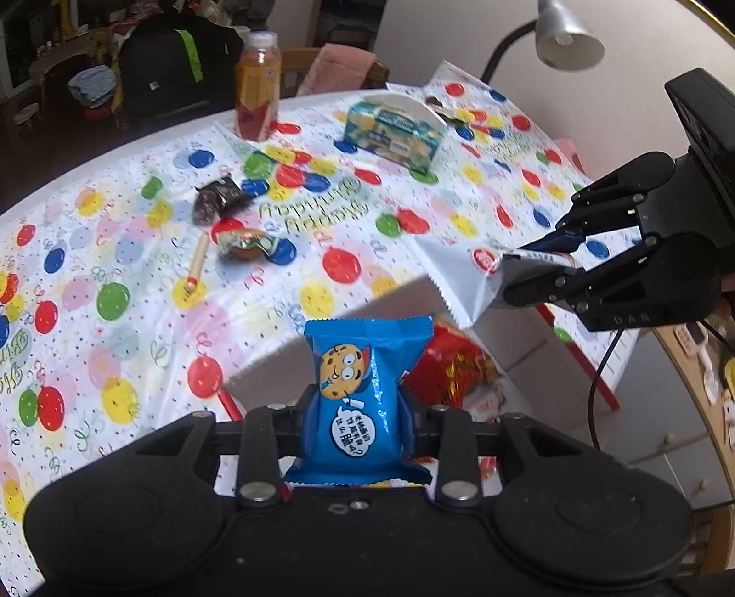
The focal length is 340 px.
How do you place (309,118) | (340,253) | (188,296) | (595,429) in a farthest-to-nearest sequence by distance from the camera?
(309,118) > (340,253) > (188,296) > (595,429)

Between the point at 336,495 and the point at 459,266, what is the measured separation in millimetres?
144

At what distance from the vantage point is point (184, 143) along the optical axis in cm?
46.8

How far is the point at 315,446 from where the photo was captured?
128 mm

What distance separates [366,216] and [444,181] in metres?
0.18

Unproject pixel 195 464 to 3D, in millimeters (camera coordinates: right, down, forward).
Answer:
(-39, 36, 68)

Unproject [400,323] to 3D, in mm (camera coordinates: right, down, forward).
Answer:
(18, 5, 156)

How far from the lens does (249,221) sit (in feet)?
1.33

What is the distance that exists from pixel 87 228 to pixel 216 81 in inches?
65.04

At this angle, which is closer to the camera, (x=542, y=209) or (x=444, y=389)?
(x=444, y=389)

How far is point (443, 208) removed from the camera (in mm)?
497

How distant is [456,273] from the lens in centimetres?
17.7

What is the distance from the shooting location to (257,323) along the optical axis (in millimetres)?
339

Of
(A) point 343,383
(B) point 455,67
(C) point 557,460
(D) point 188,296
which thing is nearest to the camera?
(C) point 557,460

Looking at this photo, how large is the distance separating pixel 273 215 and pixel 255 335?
0.564 ft

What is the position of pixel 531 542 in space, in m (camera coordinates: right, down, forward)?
(0.028, 0.038, 0.042)

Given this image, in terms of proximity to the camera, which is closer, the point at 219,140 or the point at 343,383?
the point at 343,383

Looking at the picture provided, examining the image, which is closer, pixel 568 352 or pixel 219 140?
pixel 568 352

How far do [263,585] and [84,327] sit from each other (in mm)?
385

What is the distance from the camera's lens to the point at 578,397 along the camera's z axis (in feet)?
0.95

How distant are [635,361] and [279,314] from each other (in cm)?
75.3

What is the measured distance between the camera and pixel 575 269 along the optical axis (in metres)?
0.17

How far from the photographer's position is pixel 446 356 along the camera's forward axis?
29.8 centimetres
